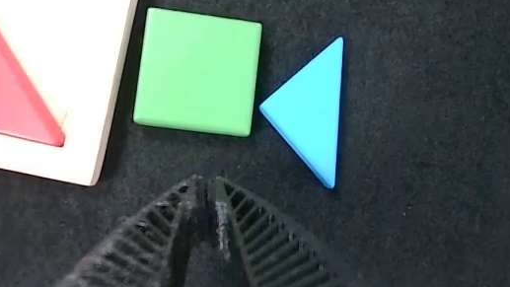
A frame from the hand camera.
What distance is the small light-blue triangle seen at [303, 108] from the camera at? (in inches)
5.7

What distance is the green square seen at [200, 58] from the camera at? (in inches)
5.6

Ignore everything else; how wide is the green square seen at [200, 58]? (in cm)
3.7

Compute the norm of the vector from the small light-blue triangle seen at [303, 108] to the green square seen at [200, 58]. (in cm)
3.7

